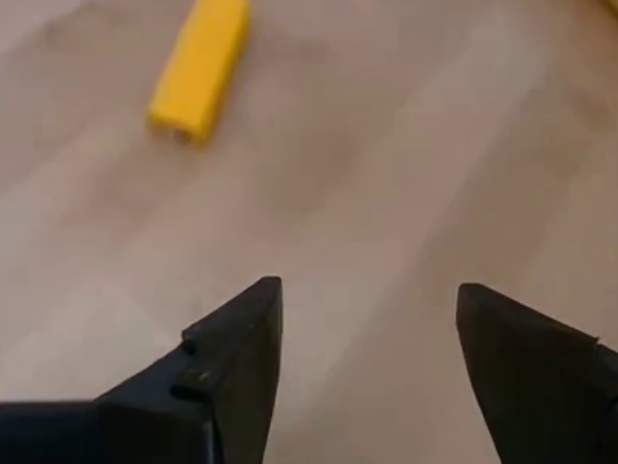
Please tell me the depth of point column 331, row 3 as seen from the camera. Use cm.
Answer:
Its depth is about 25.9 cm.
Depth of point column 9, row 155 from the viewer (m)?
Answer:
Around 0.193 m.
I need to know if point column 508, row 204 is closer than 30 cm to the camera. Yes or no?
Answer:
Yes.
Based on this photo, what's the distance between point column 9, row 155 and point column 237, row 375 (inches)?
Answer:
About 6.6 in apart.
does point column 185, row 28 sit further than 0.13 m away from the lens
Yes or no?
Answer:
Yes.
